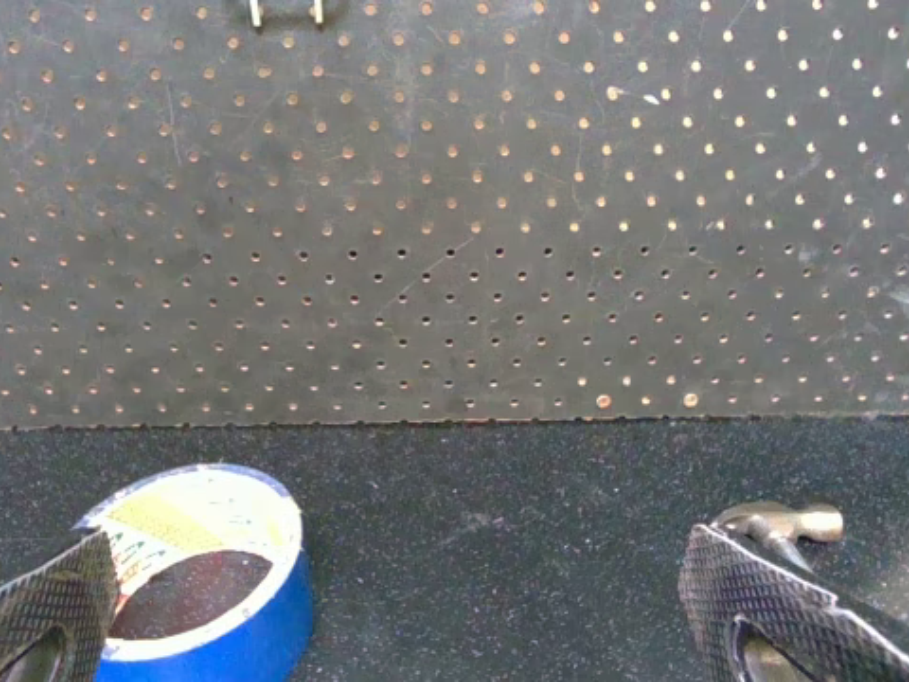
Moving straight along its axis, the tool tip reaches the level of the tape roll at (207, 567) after 12 cm.
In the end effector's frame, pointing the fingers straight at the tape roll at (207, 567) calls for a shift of 9 cm left and 15 cm down.
